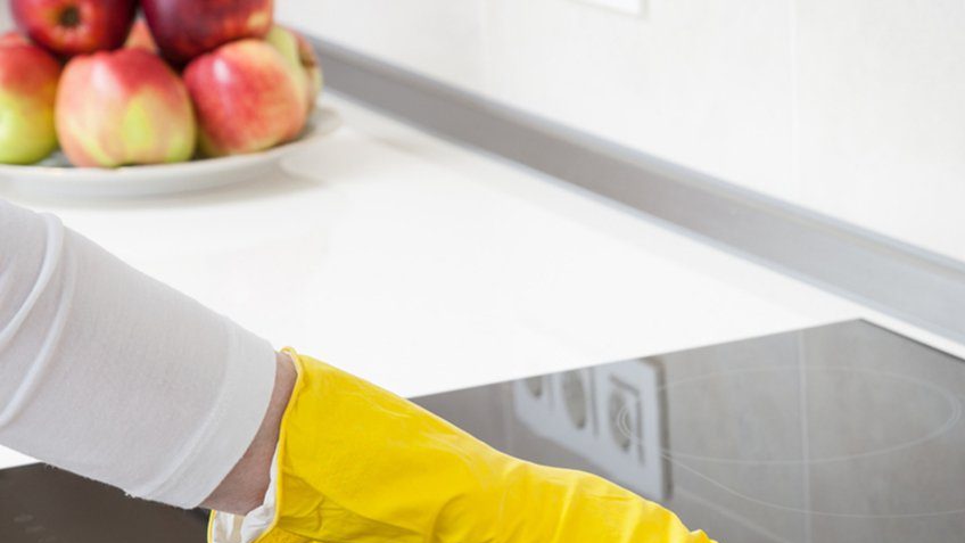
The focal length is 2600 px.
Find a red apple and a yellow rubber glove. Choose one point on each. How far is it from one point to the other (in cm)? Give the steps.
Red apple: pixel (123, 110), depth: about 167.6 cm
Yellow rubber glove: pixel (542, 542), depth: about 99.0 cm
Gap across the image: about 39.9 cm
Depth gap = 167.6 - 99.0 = 68.6 cm
Straight-line distance = sqrt(gap across the image^2 + depth gap^2) = sqrt(39.9^2 + 68.6^2) = 79.4 cm
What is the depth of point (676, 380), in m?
1.31
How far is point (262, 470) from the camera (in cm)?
97.2
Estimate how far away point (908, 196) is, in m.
1.42
